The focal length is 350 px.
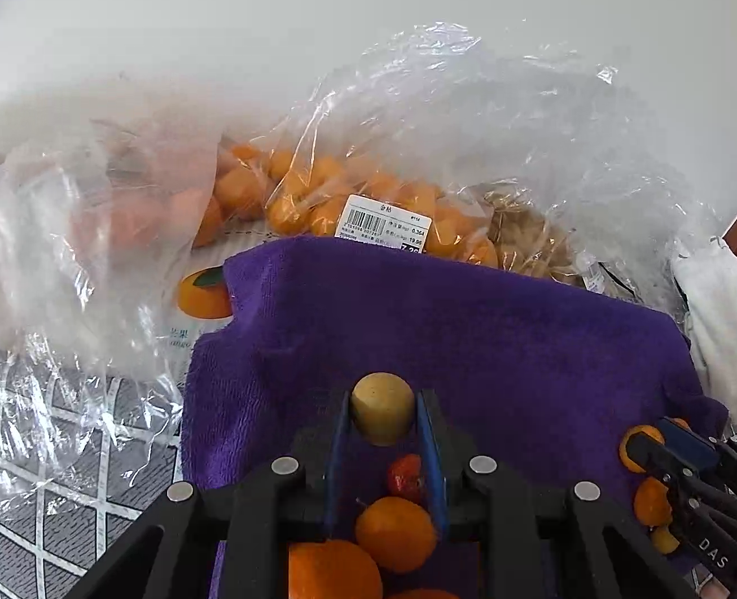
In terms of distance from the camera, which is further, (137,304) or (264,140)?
(264,140)

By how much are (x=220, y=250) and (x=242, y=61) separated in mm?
155

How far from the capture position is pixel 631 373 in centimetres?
21.3

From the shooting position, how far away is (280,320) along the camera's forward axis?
0.151 metres

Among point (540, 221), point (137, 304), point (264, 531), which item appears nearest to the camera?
point (264, 531)

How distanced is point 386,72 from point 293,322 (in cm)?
17.6

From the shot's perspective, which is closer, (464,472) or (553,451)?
(464,472)

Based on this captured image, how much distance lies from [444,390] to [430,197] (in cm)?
13.2

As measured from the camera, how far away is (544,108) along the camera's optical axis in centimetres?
22.1

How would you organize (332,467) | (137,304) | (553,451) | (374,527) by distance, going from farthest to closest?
(553,451)
(137,304)
(374,527)
(332,467)

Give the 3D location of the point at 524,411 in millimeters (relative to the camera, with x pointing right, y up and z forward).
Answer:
(90, -65, 178)

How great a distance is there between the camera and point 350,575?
8.6cm

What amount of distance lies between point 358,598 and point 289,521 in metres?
0.054

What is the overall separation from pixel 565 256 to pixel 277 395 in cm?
22.2

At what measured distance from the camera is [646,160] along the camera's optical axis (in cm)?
23.0

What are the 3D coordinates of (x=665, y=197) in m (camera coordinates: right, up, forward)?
(0.283, 0.102, 0.231)

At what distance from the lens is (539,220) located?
24.6 cm

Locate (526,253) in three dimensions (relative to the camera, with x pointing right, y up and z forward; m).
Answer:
(0.118, 0.035, 0.238)

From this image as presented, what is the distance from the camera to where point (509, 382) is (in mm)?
189

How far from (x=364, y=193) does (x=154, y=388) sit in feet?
0.572

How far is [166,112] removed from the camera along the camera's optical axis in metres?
0.226

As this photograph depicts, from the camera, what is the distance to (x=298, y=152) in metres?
0.216
